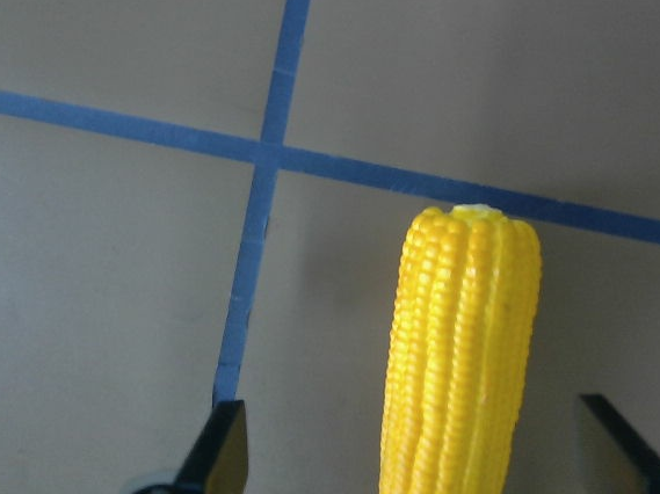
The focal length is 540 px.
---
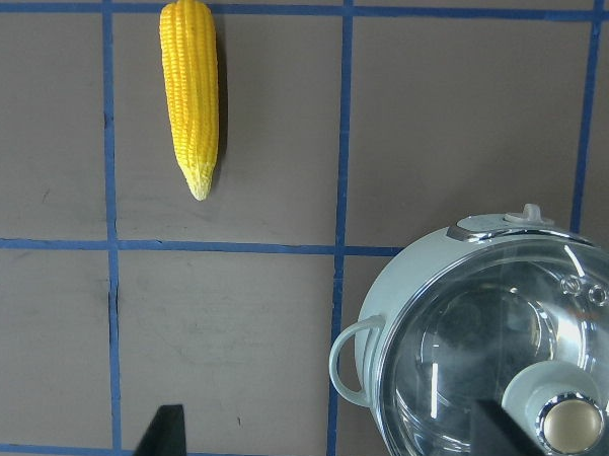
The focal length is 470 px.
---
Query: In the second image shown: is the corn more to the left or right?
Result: Left
